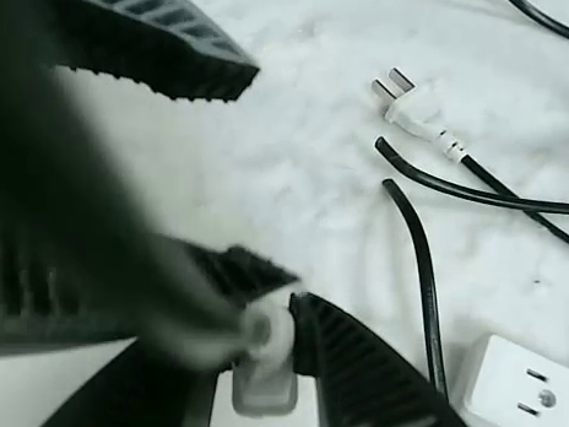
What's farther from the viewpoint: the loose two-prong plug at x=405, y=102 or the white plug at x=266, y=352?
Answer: the loose two-prong plug
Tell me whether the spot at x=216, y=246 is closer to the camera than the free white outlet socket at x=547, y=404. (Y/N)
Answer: N
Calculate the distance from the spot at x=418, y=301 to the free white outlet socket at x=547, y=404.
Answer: about 5.6 cm
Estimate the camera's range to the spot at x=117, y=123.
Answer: about 25.7 cm
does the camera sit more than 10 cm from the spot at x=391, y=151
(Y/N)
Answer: Y
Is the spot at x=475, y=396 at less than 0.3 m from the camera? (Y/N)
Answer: Y
